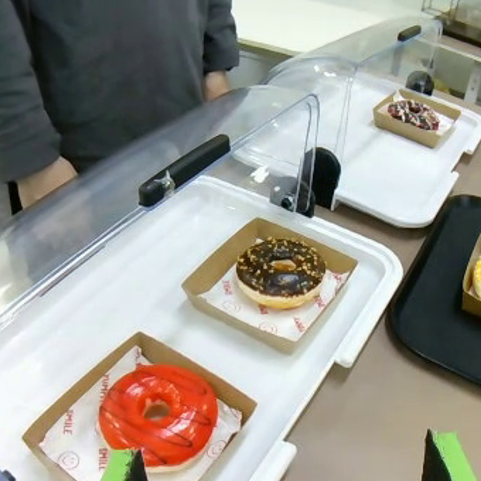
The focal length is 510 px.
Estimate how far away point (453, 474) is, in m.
0.121
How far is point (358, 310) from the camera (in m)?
0.526
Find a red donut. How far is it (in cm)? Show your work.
Position in the image: (174, 439)
Opposite edges: (111, 387), (208, 440)
Size in pixels = √((208 - 111)² + (440 - 387)²) = 111 px
Actual size ≈ 8.9 cm
Distance = focal length · actual size / size in pixels = 510 · 8.9 / 111 = 40.9 cm
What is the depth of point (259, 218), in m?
0.581
